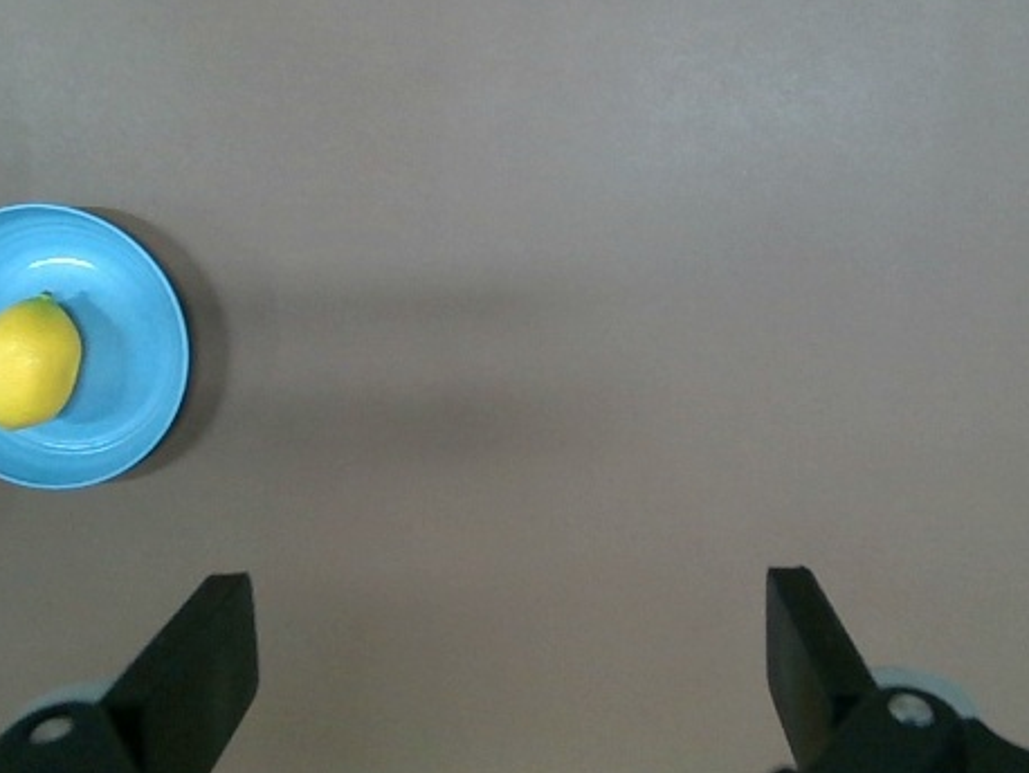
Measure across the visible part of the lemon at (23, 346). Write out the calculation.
True size ≈ 8.1 cm
Edge pixels: (23, 302), (23, 425)
Size in the image = 425 - 302 = 123 px
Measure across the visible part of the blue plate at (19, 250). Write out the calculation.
True size ≈ 19.6 cm
Edge pixels: (47, 205), (47, 486)
Size in the image = 486 - 205 = 281 px
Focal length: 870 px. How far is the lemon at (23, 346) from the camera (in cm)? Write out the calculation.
Distance = focal length * true size / size in the image = 870 * 8.1 / 123 = 57.3 cm
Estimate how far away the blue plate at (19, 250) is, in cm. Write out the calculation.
Distance = focal length * true size / size in the image = 870 * 19.6 / 281 = 60.7 cm
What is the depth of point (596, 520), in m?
0.614
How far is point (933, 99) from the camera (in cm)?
57.3
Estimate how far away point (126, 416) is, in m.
0.601
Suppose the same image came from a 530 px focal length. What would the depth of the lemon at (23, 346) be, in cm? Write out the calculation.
Distance = focal length * true size / size in the image = 530 * 8.1 / 123 = 34.9 cm
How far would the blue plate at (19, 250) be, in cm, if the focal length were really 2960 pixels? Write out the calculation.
Distance = focal length * true size / size in the image = 2960 * 19.6 / 281 = 206.5 cm
